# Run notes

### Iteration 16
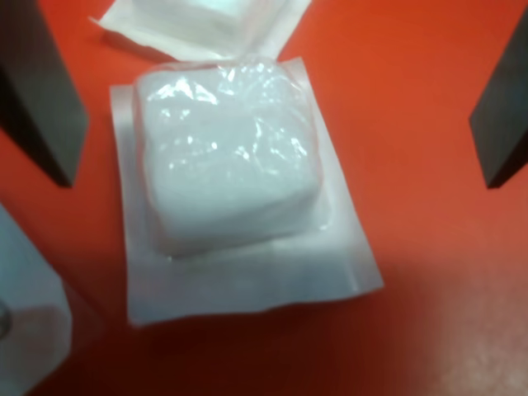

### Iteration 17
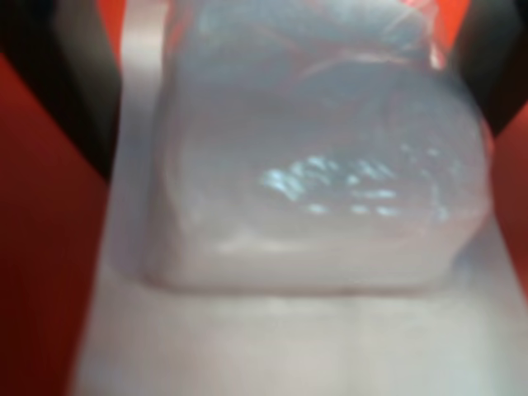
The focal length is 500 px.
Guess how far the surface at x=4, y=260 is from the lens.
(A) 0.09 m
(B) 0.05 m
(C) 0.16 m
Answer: (A) 0.09 m
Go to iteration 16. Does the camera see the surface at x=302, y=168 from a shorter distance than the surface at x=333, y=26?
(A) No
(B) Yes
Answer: (B) Yes
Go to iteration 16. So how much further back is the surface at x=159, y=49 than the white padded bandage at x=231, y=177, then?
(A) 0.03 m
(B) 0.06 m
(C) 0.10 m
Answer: (B) 0.06 m
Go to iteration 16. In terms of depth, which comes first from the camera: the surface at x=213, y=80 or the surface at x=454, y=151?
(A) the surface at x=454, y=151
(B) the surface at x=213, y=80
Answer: (B) the surface at x=213, y=80
